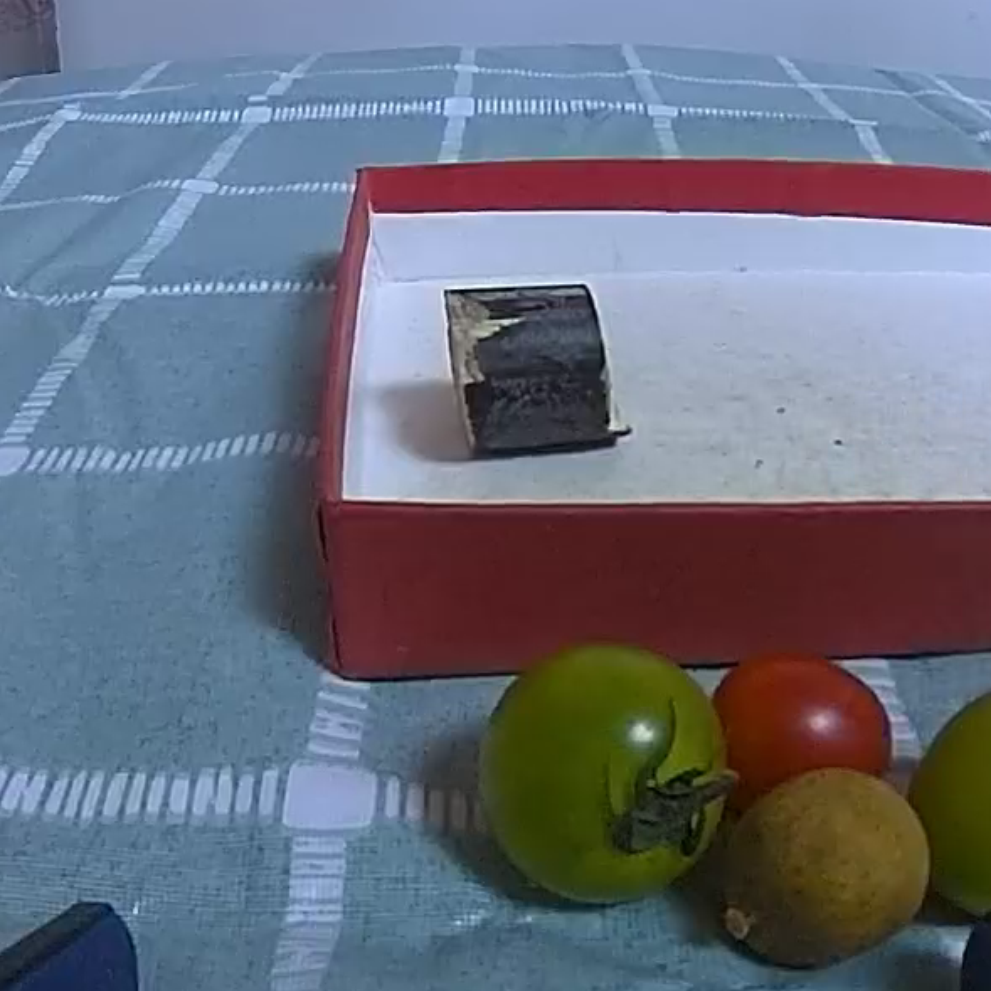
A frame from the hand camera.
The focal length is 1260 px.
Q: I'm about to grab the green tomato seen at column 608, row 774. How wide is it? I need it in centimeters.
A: 3.2 centimeters
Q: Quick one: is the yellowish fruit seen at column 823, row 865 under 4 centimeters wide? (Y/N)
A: Y
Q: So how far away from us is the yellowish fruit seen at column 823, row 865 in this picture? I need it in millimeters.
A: 149 millimeters
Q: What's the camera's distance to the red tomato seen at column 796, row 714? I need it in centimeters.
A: 17.0 centimeters
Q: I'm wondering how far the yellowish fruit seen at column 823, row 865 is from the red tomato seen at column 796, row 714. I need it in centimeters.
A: 2.7 centimeters
